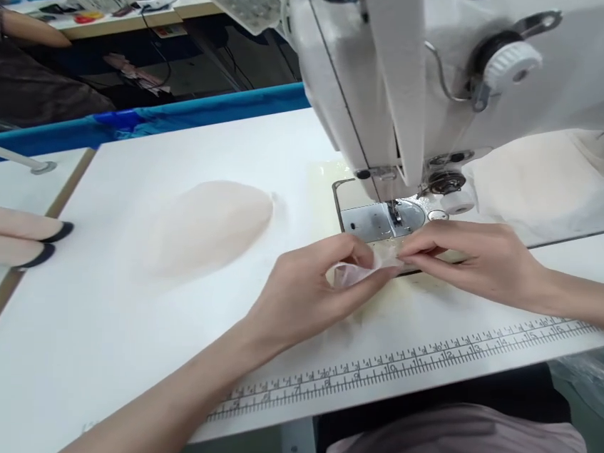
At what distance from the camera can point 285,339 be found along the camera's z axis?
17.1 cm

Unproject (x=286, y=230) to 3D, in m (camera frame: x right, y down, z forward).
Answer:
(-0.017, 0.006, 0.307)

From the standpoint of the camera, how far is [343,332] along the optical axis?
0.712 feet

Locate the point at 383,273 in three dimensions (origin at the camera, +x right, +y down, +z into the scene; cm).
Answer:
(6.0, 4.9, 17.0)

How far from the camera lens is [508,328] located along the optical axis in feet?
0.50

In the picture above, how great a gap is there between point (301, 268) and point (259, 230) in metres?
0.16

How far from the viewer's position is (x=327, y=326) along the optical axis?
16.3 cm

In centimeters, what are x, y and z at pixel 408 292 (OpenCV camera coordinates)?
(9.9, 8.8, 20.6)

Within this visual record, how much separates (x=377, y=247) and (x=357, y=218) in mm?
55

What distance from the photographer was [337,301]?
0.531 ft

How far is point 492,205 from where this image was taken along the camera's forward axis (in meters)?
0.20

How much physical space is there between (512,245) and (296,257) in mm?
144

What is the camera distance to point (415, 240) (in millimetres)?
151

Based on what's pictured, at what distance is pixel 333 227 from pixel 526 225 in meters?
0.22

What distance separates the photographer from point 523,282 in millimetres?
110

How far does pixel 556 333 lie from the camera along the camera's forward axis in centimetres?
13.3
